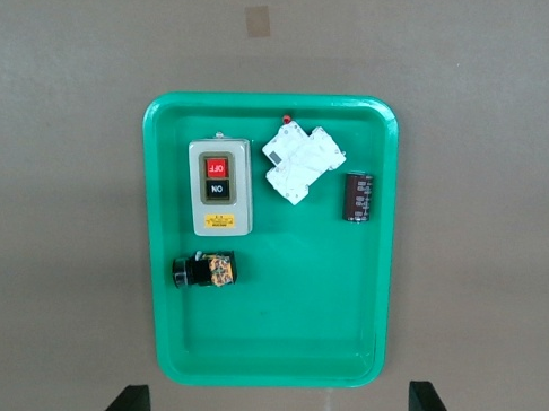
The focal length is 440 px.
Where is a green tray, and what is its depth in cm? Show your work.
Pixel: (282, 322)
Opposite edges: (266, 386), (271, 94)
Size in the image = sqrt((271 - 266)**2 + (386 - 94)**2) = 292 px
Real size ~ 33.5 cm
Depth = focal length * real size / size in the image = 440 * 33.5 / 292 = 50.5 cm
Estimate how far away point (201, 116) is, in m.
0.470
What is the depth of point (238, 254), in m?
0.507
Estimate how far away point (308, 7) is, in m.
0.447
